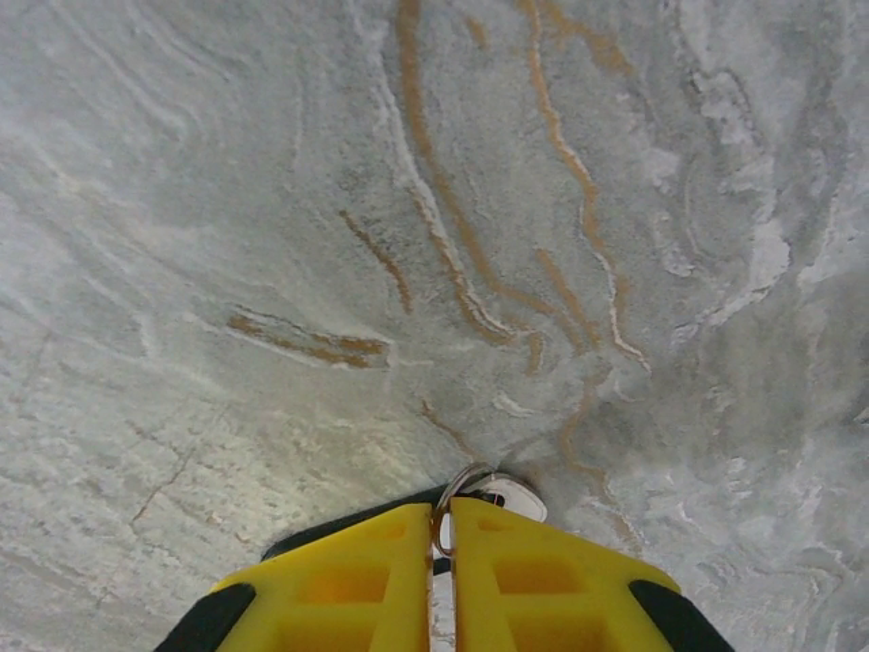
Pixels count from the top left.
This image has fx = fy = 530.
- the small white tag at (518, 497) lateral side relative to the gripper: right
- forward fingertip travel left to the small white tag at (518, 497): 1.1 cm
